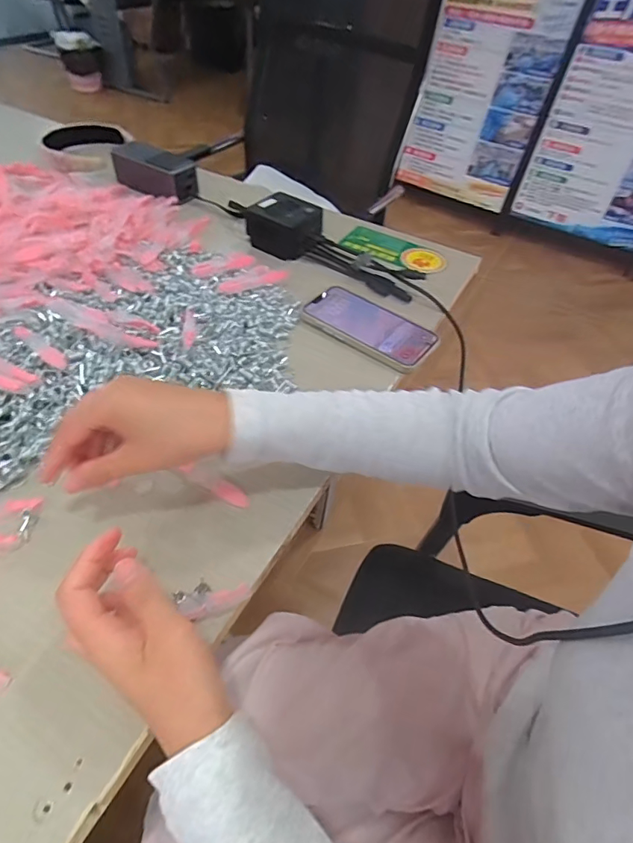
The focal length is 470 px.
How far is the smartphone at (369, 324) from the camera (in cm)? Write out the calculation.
Opposite edges: (312, 299), (426, 356)
Actual size across the line of sight ≈ 14.1 cm
Size in pixels = √((426 − 312)² + (356 − 299)²) = 127 px
Depth = focal length × actual size / size in pixels = 470 × 14.1 / 127 = 52.2 cm
